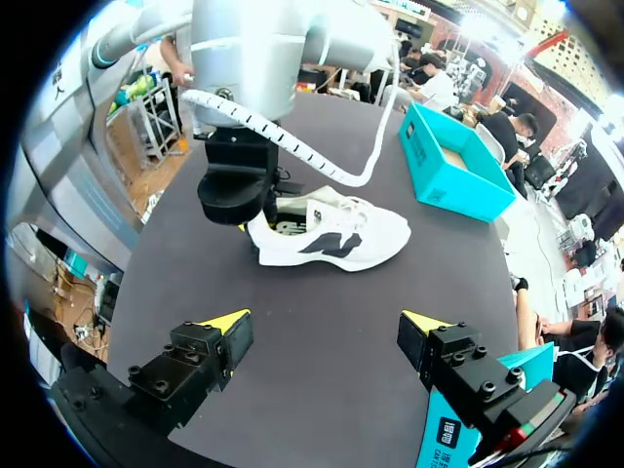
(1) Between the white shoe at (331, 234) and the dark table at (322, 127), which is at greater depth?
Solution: the dark table
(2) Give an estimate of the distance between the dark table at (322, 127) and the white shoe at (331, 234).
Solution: about 46.9 cm
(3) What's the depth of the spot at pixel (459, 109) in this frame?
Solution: about 305.2 cm
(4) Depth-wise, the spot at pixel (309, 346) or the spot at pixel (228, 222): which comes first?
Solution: the spot at pixel (228, 222)
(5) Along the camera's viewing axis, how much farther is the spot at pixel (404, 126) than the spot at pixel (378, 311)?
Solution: about 27.4 cm
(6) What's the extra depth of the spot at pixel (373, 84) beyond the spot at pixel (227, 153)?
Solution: about 188.1 cm
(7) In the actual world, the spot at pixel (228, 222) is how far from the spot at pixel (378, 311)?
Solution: about 28.0 cm
